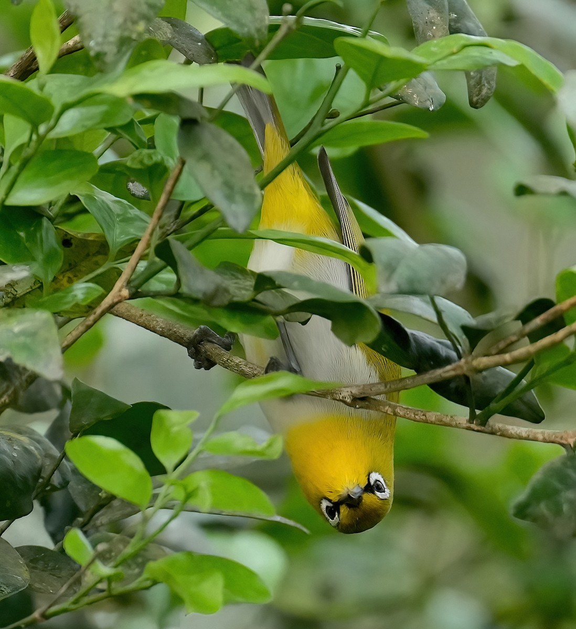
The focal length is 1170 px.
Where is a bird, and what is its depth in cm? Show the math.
Pixel: (313, 349)
Edges: (269, 95), (358, 532)
Span in the image = sqrt((358 - 269)^2 + (532 - 95)^2) = 446 px
Actual span ≈ 9.5 cm
Depth = focal length * actual span / span in the image = 1170 * 9.5 / 446 = 24.9 cm
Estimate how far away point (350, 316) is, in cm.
15.2
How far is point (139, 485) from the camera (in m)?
0.143
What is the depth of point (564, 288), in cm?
15.5
